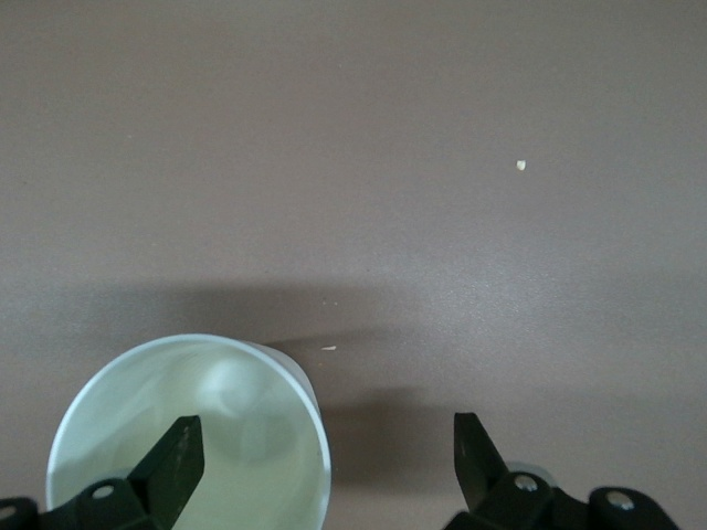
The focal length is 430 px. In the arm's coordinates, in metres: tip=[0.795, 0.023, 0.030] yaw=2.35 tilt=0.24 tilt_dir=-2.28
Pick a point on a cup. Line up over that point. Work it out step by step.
Cup: pixel (266, 480)
Going straight down, the gripper lands at: (328, 422)
Error right in the image ≈ -0.028 m
Error up in the image ≈ -0.030 m
Image right, in the arm's axes = (cos(yaw), sin(yaw)) = (cos(2.35), sin(2.35)) = (-0.703, 0.711)
Image up, in the arm's axes = (-sin(yaw), cos(yaw)) = (-0.711, -0.703)
Move = error right × image right + error up × image up = -0.028 × (-0.703, 0.711) + (-0.030) × (-0.711, -0.703) = (0.041, 0.001) m
New position = tip + move = (0.795, 0.023) + (0.041, 0.001) = (0.836, 0.024) m
Length of the move = √(0.041² + 0.001²) = 0.041 m
Lined up already (within 0.02 m)? 0.041 ≥ 0.02, so no
